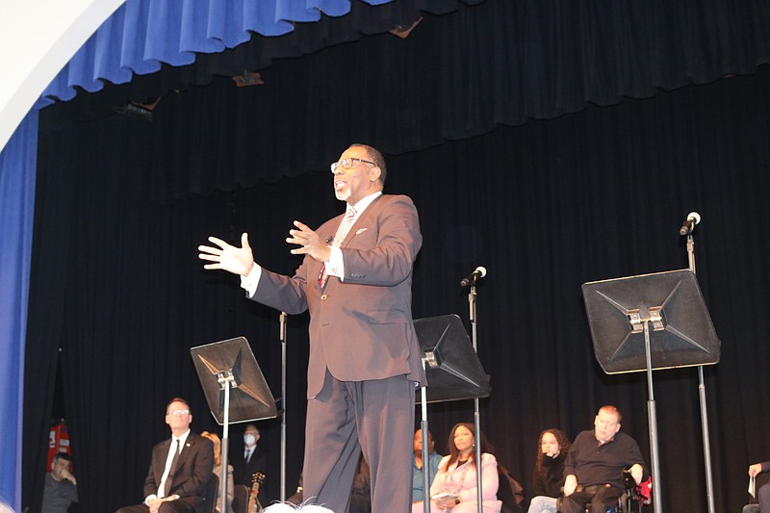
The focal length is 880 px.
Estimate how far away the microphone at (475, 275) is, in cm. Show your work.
Edge pixels: (463, 287), (485, 267)
True span across the line of sight ~ 16.6 cm
Span in the image = sqrt((485 - 463)**2 + (287 - 267)**2) = 30 px
Depth = focal length * true span / span in the image = 880 * 16.6 / 30 = 486.9 cm
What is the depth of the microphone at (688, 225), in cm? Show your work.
Edge pixels: (697, 212), (684, 235)
True span across the line of sight ~ 12.3 cm
Span in the image = sqrt((697 - 684)**2 + (235 - 212)**2) = 26 px
Depth = focal length * true span / span in the image = 880 * 12.3 / 26 = 416.3 cm
